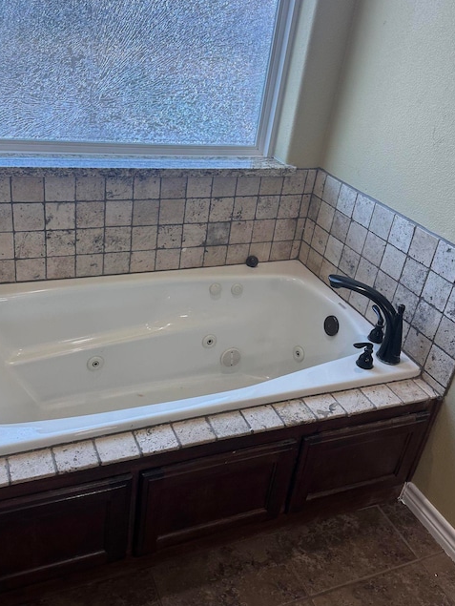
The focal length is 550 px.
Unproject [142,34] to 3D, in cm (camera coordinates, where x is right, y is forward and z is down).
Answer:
(-31, 194, -98)

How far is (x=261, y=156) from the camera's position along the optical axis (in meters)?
2.36

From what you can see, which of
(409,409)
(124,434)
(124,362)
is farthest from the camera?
(124,362)

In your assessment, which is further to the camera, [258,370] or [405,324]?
[258,370]

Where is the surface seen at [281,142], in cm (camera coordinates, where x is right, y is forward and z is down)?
(23, 230, -68)

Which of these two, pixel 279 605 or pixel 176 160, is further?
pixel 176 160

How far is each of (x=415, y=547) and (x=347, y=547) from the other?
0.23 meters

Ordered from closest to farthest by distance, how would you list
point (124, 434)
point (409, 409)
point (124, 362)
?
point (124, 434) < point (409, 409) < point (124, 362)

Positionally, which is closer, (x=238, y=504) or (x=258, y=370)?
(x=238, y=504)

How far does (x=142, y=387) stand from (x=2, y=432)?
0.85m

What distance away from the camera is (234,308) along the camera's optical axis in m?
2.38

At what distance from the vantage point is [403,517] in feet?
6.56

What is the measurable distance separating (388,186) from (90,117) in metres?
1.13

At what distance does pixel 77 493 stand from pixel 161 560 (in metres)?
0.46

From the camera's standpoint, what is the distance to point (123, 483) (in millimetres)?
1454

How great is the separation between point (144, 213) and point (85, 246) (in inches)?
10.3

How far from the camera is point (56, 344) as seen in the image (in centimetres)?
208

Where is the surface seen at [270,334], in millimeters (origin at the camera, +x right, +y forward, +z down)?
(187, 2423, 137)

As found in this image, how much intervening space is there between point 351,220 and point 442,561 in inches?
48.7

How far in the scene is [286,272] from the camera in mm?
2431

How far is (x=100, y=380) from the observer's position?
2145mm

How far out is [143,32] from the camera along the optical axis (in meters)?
1.94

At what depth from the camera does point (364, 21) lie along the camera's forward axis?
6.65 feet
